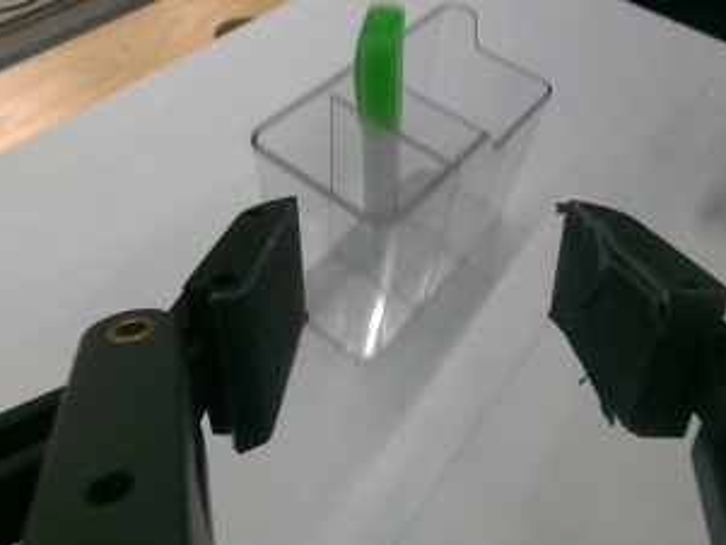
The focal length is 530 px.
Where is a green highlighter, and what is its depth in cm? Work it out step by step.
Location: (387, 95)
Edge pixels: (361, 110), (399, 111)
Size in pixels = √((399 - 361)² + (111 - 110)²) = 38 px
Actual size ≈ 1.5 cm
Distance from the camera = focal length × actual size / size in pixels = 530 × 1.5 / 38 = 20.9 cm
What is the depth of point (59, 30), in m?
1.446
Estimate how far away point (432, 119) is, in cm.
23.8
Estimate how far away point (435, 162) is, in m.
0.191
